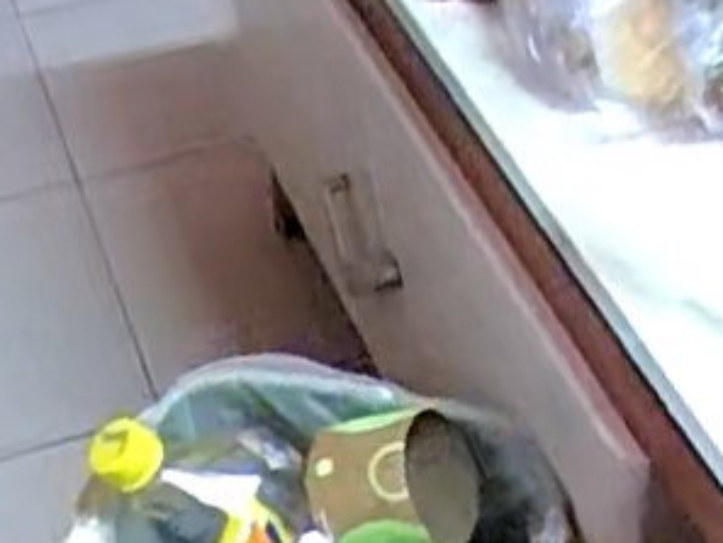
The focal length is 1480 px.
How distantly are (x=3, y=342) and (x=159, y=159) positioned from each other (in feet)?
0.787

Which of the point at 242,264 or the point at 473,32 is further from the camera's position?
the point at 242,264

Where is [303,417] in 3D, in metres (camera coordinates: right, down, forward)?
(-0.031, 0.078, 0.808)

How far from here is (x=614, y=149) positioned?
75.3 cm

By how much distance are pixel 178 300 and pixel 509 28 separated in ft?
2.328

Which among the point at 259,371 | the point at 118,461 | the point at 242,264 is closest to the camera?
the point at 118,461

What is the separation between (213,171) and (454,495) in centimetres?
69.5

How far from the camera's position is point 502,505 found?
77.8 centimetres

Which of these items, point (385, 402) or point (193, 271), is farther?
point (193, 271)

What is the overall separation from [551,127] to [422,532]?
0.214 meters

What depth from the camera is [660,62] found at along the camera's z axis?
2.377ft

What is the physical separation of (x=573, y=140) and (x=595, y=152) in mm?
13

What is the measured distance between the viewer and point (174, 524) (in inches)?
31.99

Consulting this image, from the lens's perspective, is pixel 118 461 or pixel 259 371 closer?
pixel 118 461

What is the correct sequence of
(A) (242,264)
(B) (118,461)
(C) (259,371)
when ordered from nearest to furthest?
(B) (118,461)
(C) (259,371)
(A) (242,264)

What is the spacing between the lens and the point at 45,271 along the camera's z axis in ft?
4.711

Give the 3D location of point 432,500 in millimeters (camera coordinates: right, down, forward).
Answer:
(36, 114, 751)

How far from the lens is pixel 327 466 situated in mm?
749

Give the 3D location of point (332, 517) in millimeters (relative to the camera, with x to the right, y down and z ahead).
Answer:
(-14, 121, 745)

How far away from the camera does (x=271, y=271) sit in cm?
139.8

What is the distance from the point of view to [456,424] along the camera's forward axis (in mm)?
765

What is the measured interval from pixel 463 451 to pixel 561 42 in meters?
0.215

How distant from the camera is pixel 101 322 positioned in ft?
4.739
